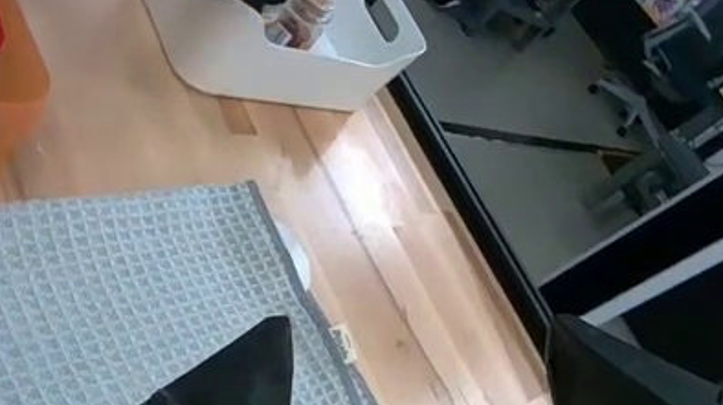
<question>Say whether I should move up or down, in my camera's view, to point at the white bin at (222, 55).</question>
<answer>up</answer>
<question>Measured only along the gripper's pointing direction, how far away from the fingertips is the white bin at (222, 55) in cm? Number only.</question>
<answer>31.1</answer>
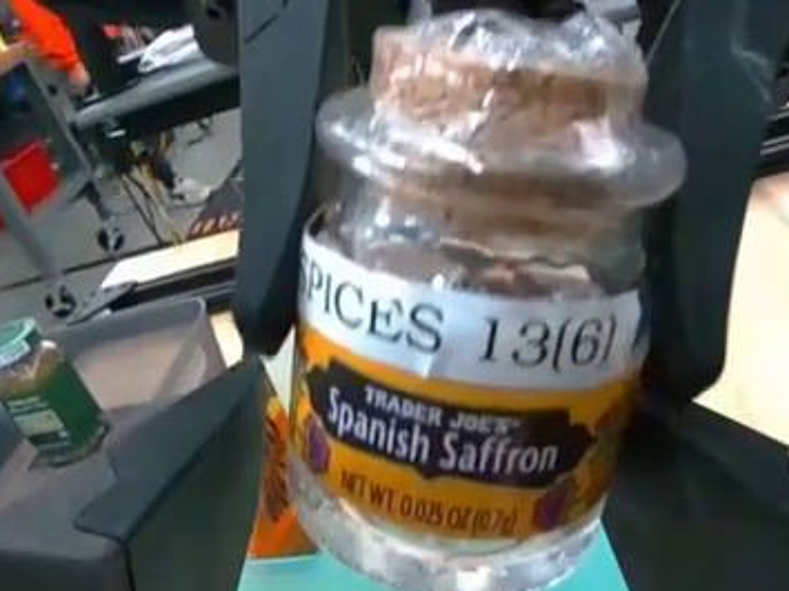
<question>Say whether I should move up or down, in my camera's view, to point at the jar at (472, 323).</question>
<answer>up</answer>
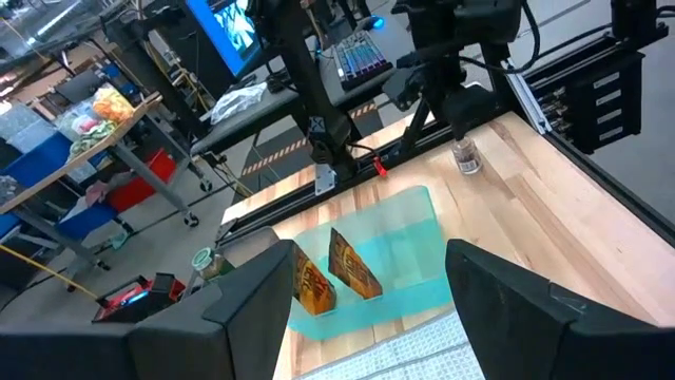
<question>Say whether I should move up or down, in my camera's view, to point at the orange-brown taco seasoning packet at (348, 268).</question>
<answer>down</answer>
